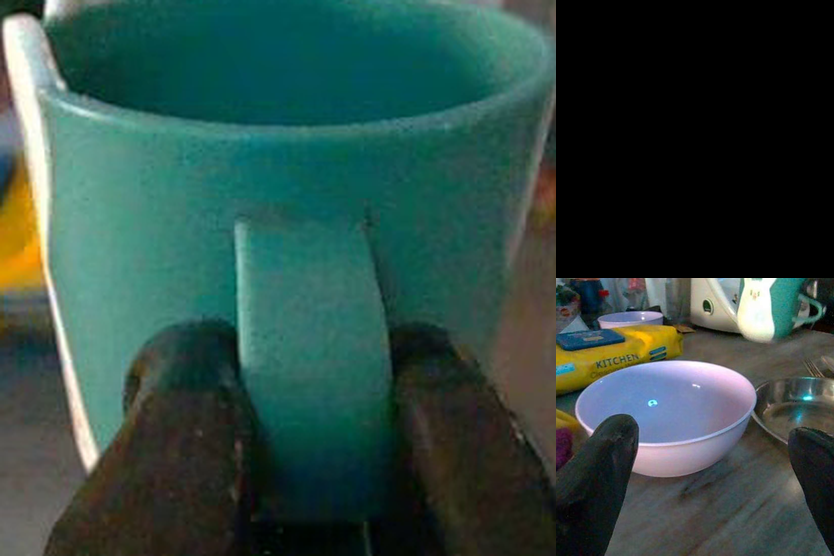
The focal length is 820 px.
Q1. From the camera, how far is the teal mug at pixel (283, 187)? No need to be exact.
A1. 9 cm

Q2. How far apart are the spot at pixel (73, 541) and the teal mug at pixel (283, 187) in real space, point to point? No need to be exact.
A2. 4 cm

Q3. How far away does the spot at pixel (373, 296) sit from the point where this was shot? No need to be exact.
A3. 8 cm

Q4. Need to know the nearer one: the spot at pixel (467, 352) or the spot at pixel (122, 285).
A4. the spot at pixel (467, 352)

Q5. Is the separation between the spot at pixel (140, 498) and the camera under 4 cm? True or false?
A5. false

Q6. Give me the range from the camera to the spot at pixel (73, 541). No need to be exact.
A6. 6 cm

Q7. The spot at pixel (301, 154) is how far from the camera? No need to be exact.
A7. 9 cm

